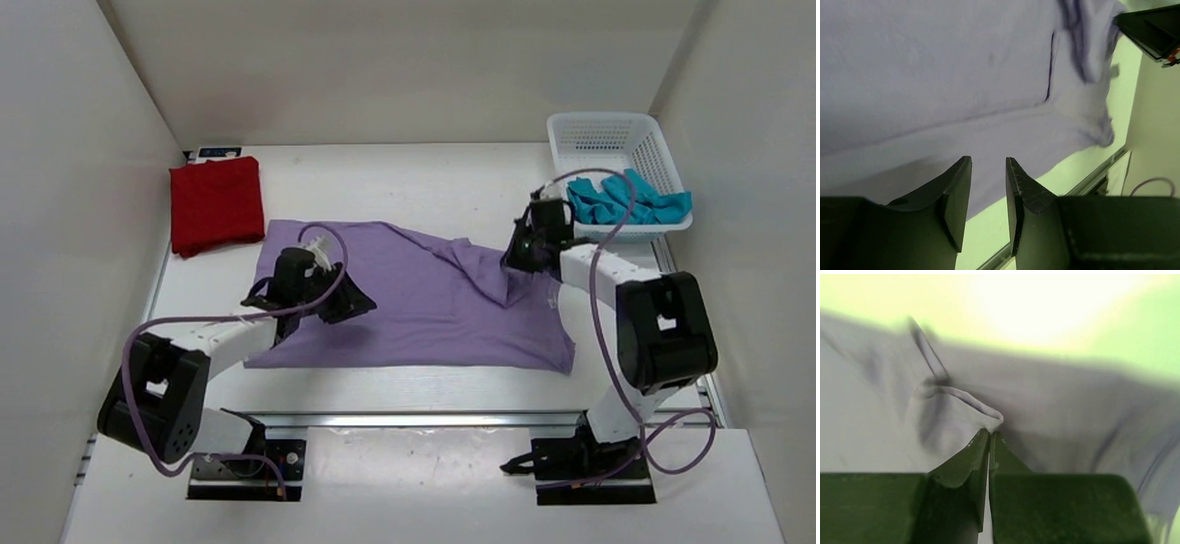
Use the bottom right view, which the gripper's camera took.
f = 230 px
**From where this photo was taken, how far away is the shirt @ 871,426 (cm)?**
The shirt @ 871,426 sits about 24 cm away.

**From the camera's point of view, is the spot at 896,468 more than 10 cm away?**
Yes

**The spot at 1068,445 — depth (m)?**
Depth: 0.17 m.

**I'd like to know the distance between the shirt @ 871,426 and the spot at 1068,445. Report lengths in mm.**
They're about 200 mm apart.

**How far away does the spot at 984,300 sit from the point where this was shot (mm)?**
I'd estimate 170 mm.

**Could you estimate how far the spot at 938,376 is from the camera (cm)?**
The spot at 938,376 sits about 19 cm away.

